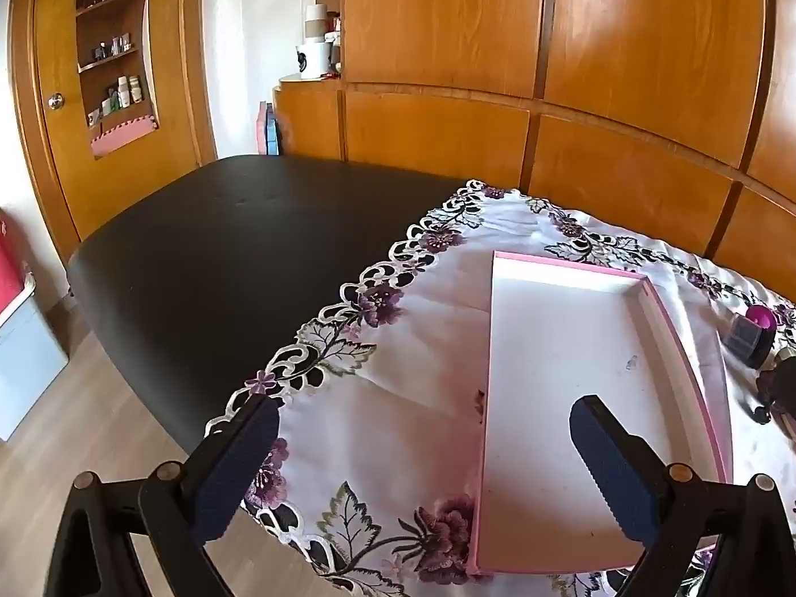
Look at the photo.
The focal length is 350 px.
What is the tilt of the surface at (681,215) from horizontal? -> 90 degrees
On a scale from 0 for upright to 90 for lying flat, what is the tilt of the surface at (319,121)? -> 2 degrees
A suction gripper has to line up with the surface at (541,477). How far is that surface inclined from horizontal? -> 1 degree
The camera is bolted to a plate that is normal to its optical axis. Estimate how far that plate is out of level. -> 49 degrees
